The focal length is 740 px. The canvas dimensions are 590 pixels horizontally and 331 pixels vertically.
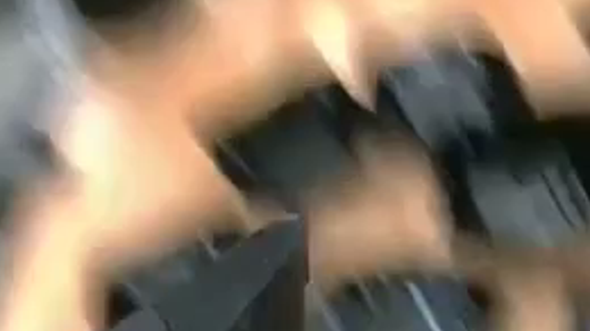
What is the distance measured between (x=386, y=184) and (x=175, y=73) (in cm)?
21.4

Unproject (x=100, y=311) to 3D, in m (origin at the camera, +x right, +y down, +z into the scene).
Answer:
(-0.096, 0.073, 0.389)

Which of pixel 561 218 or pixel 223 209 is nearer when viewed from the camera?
pixel 561 218

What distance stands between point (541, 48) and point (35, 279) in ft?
1.058

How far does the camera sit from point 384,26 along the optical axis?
0.502m

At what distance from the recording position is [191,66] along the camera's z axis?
54.2 cm

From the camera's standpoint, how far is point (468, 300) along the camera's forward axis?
31.1 centimetres

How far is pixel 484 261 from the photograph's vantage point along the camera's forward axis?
337mm

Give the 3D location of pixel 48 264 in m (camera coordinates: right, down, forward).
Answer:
(-0.137, 0.055, 0.438)

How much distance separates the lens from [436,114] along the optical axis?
0.394 metres

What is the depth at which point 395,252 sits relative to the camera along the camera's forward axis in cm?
35.9

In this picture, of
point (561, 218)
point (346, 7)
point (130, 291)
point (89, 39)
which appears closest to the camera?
point (561, 218)

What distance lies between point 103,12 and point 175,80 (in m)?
0.112

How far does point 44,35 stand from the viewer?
61.2 centimetres

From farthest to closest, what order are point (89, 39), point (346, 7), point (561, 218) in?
1. point (89, 39)
2. point (346, 7)
3. point (561, 218)

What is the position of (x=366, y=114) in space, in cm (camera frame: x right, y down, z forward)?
(4.1, -2.9, 41.0)

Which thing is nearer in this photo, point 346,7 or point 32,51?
point 346,7

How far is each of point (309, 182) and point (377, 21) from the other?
0.527 ft

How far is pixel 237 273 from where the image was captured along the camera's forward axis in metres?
0.085

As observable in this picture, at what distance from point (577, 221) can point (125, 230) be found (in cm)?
25.0

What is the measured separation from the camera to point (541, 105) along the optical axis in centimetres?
39.0

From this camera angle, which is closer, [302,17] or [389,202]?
[389,202]

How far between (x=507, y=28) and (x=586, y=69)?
0.067 metres
